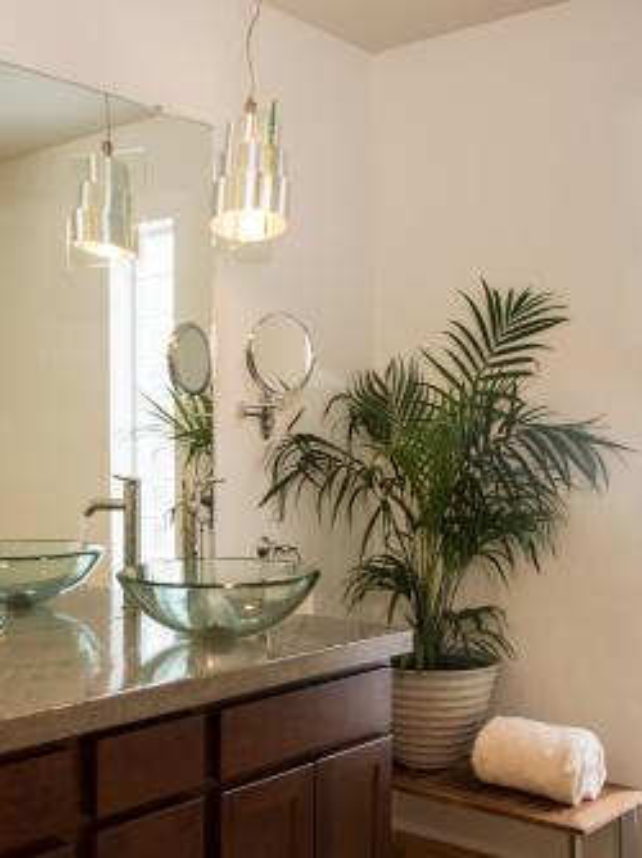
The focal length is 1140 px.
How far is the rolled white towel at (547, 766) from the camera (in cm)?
294.1
